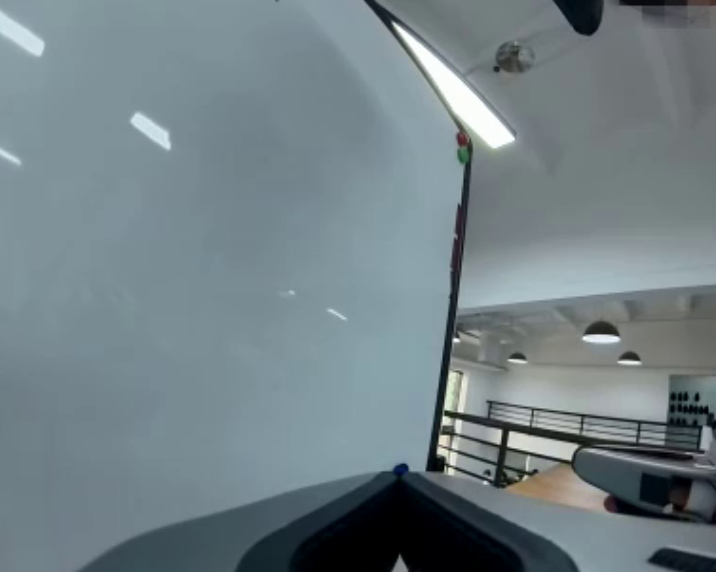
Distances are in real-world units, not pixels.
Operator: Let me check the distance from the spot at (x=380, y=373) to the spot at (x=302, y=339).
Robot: about 0.3 feet
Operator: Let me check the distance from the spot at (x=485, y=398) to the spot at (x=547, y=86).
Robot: about 17.7 feet
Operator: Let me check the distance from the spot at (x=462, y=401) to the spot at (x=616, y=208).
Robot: about 15.0 feet
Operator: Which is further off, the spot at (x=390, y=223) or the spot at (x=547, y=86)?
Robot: the spot at (x=547, y=86)
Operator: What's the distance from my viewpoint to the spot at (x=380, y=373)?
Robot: about 1.0 feet
